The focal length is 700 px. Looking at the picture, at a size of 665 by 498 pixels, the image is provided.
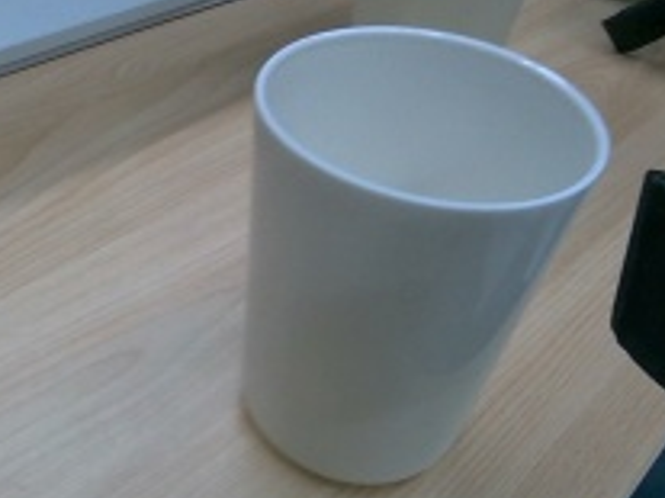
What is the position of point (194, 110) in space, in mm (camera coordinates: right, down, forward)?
(-67, -67, 329)

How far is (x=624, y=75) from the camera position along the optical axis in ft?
1.384

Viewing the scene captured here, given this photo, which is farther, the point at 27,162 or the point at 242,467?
the point at 27,162

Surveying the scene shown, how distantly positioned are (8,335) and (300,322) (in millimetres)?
112

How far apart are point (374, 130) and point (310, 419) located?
7.9 cm

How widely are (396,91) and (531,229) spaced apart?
0.219 ft

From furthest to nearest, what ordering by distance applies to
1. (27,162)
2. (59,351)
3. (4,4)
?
(4,4) > (27,162) > (59,351)

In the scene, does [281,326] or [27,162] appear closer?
[281,326]

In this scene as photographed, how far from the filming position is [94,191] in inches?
10.78

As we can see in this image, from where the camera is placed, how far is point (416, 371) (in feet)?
0.536

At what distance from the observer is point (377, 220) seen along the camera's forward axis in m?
0.134

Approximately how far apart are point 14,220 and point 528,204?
0.653ft

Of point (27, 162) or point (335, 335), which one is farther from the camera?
point (27, 162)

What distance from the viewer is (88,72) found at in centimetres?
34.2

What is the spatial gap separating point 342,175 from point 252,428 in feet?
0.340

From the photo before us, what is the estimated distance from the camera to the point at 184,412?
0.207 meters

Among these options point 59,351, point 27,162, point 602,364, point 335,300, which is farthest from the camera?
point 27,162

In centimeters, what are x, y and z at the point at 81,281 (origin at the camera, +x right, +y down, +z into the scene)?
(-8.9, 1.2, 23.8)

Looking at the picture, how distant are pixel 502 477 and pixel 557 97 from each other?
10.8 centimetres

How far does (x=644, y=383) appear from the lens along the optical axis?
0.805ft

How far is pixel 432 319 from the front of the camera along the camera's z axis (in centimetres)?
15.1

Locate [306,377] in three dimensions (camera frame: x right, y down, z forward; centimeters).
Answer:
(-0.7, 3.1, 17.3)

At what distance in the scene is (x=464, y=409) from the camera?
188 millimetres
